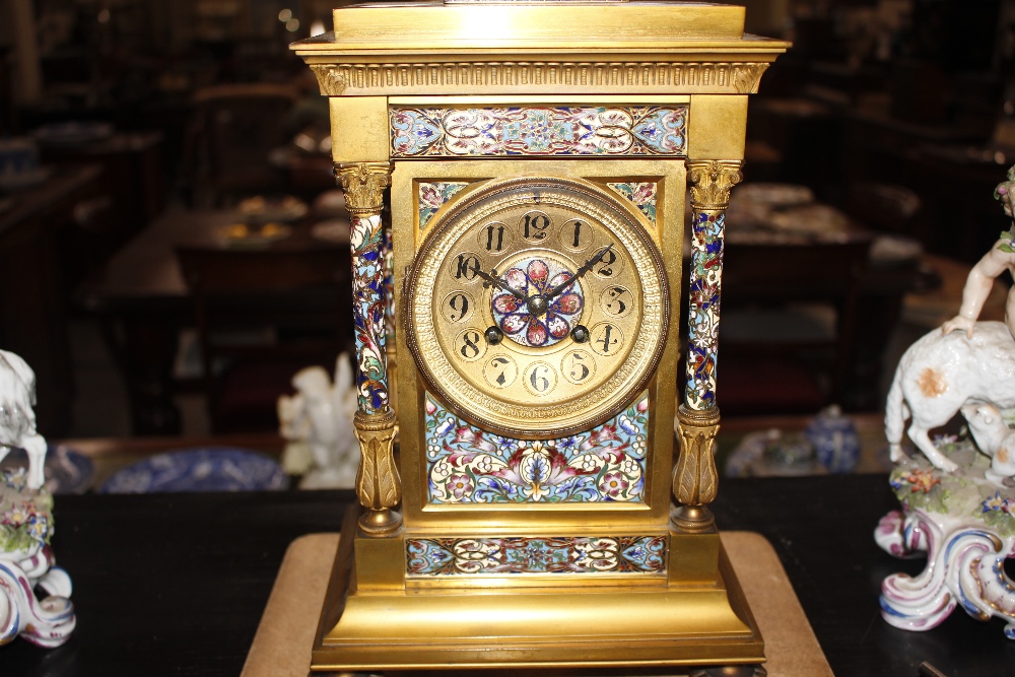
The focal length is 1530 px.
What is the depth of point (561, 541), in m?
0.771
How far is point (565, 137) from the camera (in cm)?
72.1
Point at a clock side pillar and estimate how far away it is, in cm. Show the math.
Location: (700, 374)
Endpoints: (691, 581), (713, 160)
Size in the image = sqrt((713 - 691)^2 + (581 - 160)^2) = 422 px
Real size: about 20.5 cm
Depth = focal length * real size / size in the image = 1530 * 20.5 / 422 = 74.3 cm
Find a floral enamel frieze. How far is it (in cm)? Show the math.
Location: (539, 132)
Endpoints: (391, 132), (685, 130)
Size in the image = sqrt((685 - 391)^2 + (132 - 130)^2) = 294 px
Real size: about 13.9 cm
Depth = focal length * real size / size in the image = 1530 * 13.9 / 294 = 72.3 cm
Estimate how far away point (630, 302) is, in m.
0.750
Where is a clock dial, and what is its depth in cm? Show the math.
Location: (537, 307)
Endpoints: (421, 371), (651, 242)
Size in the image = sqrt((651 - 421)^2 + (371 - 242)^2) = 264 px
Real size: about 12.9 cm
Depth = focal length * real size / size in the image = 1530 * 12.9 / 264 = 74.8 cm
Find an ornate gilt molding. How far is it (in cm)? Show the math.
Location: (538, 77)
Endpoints: (319, 77), (765, 69)
Size in the image = sqrt((765 - 319)^2 + (77 - 69)^2) = 446 px
Real size: about 20.7 cm
Depth = focal length * real size / size in the image = 1530 * 20.7 / 446 = 71.0 cm
